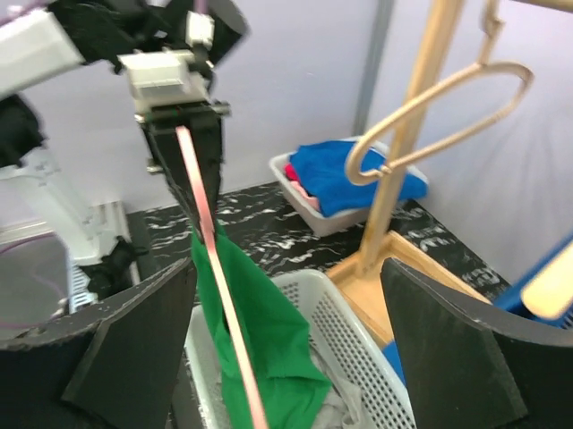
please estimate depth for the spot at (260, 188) 98.7 cm.
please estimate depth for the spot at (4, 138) 42.6 cm.
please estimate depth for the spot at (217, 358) 58.9 cm.
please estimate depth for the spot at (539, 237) 69.9 cm.
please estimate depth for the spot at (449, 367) 8.4 cm.
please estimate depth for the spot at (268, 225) 87.7 cm.
